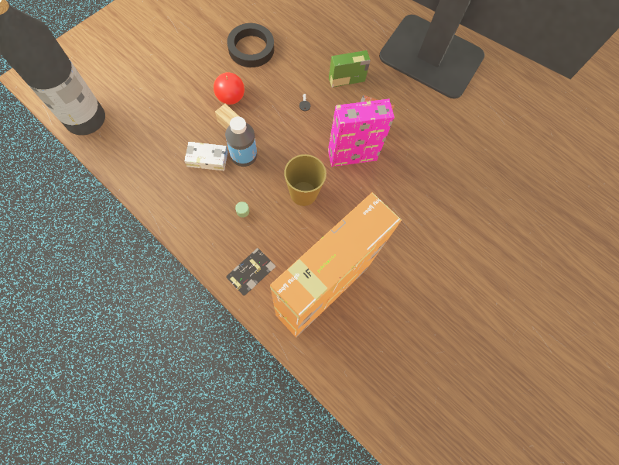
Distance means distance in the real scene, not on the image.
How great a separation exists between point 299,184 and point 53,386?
119.4 cm

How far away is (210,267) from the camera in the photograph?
844 mm

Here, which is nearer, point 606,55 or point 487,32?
point 487,32

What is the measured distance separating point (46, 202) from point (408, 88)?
144.5 cm

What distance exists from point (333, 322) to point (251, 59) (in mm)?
616

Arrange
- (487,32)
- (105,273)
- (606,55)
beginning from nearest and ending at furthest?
(487,32)
(606,55)
(105,273)

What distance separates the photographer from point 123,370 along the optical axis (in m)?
1.490

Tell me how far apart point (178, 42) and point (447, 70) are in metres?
0.642

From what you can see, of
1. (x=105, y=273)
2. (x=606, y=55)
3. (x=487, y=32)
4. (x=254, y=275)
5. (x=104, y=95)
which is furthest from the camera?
(x=105, y=273)

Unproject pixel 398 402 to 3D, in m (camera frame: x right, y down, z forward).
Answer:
(0.161, 0.309, 0.780)

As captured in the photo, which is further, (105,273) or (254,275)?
(105,273)

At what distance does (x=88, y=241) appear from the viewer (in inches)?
64.25

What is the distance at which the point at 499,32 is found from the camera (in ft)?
2.904

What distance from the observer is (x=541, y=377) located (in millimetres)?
806

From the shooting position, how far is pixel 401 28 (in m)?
1.049

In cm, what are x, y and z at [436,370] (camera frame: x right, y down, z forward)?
(23.7, 25.7, 80.1)

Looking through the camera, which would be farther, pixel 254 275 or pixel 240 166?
pixel 240 166

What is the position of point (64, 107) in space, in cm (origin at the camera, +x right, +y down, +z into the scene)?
(-47.6, -24.3, 83.2)

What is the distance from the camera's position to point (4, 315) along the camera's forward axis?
152.9 centimetres

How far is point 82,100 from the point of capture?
0.847 metres

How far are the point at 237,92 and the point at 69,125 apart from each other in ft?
1.169

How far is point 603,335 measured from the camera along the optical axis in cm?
83.7

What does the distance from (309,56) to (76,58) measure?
53.9 cm
